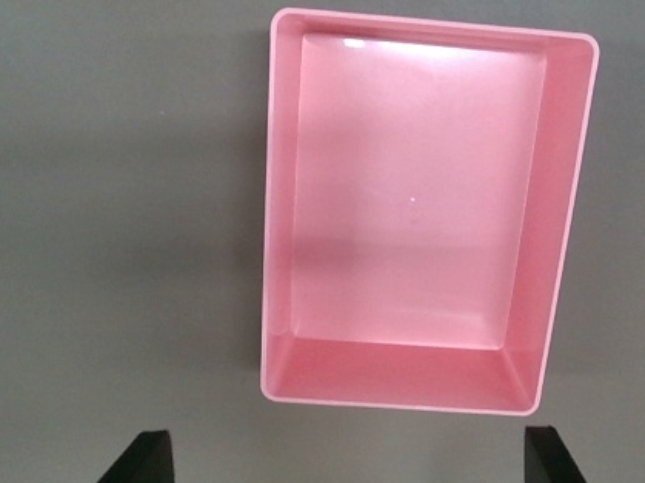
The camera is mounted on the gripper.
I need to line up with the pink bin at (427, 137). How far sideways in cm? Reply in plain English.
5.0 cm right to line up with the pink bin at (427, 137).
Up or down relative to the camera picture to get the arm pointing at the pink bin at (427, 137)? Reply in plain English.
Up, in its own frame.
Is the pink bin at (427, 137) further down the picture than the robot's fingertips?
No.
